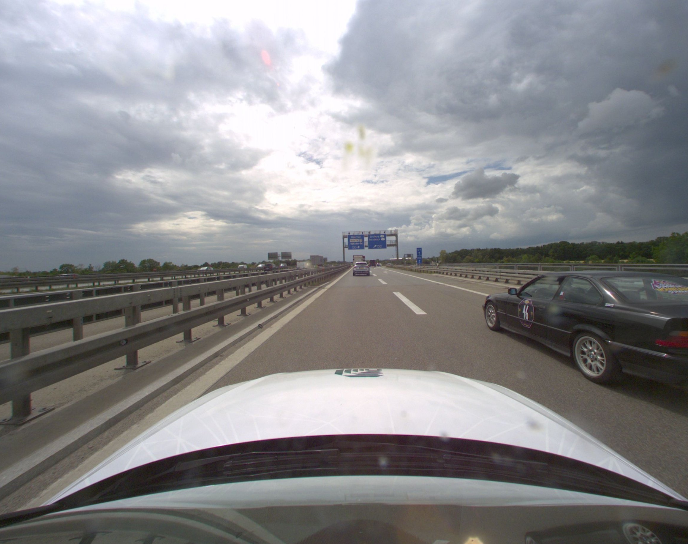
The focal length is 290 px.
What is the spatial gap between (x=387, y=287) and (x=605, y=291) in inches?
523

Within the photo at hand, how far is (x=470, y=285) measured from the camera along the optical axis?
17.1m

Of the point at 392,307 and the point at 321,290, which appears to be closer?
the point at 392,307

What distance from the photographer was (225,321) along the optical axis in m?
7.16

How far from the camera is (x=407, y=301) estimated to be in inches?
423

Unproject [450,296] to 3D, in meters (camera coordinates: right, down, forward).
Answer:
(4.46, 1.01, 11.94)

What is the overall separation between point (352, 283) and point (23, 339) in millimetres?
17716

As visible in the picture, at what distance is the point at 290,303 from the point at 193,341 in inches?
195

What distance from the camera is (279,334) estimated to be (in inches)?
246

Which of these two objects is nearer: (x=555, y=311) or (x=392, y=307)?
(x=555, y=311)

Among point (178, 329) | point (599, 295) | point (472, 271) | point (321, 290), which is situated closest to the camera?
point (599, 295)

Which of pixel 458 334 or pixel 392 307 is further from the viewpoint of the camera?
pixel 392 307

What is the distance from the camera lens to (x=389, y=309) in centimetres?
909

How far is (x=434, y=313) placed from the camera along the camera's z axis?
8298mm

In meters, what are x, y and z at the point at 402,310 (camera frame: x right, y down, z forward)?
(1.84, 1.16, 8.93)

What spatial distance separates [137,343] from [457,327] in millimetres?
5824

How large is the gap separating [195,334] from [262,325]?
4.89ft

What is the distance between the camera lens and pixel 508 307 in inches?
221

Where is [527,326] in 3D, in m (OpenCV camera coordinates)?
(3.17, 0.94, 4.88)

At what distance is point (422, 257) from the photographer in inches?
1799

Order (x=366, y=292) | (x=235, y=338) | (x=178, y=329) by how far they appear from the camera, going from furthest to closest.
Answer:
(x=366, y=292), (x=235, y=338), (x=178, y=329)

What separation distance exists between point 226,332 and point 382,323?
351cm

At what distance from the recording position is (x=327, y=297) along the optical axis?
496 inches
